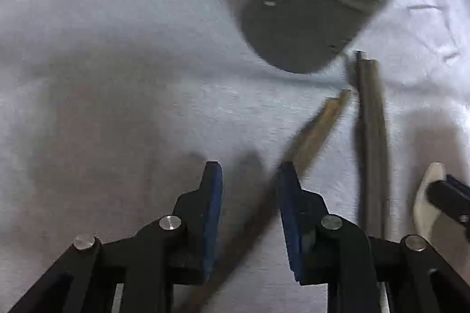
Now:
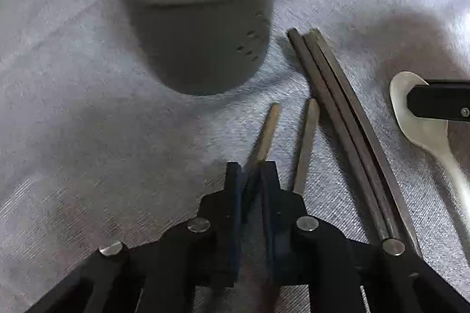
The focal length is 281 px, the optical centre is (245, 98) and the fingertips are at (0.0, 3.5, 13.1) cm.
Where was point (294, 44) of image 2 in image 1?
[358, 64]
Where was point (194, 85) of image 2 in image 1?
[275, 55]
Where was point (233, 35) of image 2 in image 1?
[333, 34]
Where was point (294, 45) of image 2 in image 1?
[358, 65]
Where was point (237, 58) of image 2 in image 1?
[320, 52]
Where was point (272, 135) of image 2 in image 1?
[328, 125]
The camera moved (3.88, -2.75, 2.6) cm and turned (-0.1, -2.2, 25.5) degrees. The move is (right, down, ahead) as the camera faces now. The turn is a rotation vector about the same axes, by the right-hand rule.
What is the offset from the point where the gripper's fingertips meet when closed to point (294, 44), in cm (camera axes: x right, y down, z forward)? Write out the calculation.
Same point in image 1: (358, 64)
Lens distortion: too large to triangulate
Depth by eye ≈ 16.4 cm
Right of the camera = (x − centre x) × depth ÷ focal length = (294 − 245) × 16.4 ÷ 281 = 2.9 cm
Down from the camera = (y − centre y) × depth ÷ focal length = (44 − 98) × 16.4 ÷ 281 = -3.2 cm
From the fingertips = (right, down, depth) − fingertips = (2.9, -3.2, 16.4) − (0.0, 3.5, 13.1) = (2.9, -6.7, 3.3) cm
Between the fingers? no
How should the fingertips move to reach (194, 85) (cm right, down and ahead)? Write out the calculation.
Same point in image 1: (275, 55)
Lens distortion: small
Without the rotation = (275, 55) rotated by (0.1, 2.2, -25.5) degrees = (264, 43)
Parallax in x = 264 − 194 = 70 px
Pixels from centre = 264 − 245 = 19 px
Depth = (focal length × move right − pixels from centre × move ahead) ÷ parallax = (281 × 3.88 − 19 × 2.6) ÷ 70 = (1090.28 − 49.4) ÷ 70 = 1040.88 ÷ 70 = 14.9 cm
Right of the camera = (x − centre x) × depth ÷ focal length = (194 − 245) × 14.9 ÷ 281 = -2.7 cm
Down from the camera = (y − centre y) × depth ÷ focal length = (85 − 98) × 14.9 ÷ 281 = -0.7 cm
From the fingertips = (right, down, depth) − fingertips = (-2.7, -0.7, 14.9) − (0.0, 3.5, 13.1) = (-2.7, -4.2, 1.8) cm
Between the fingers? no
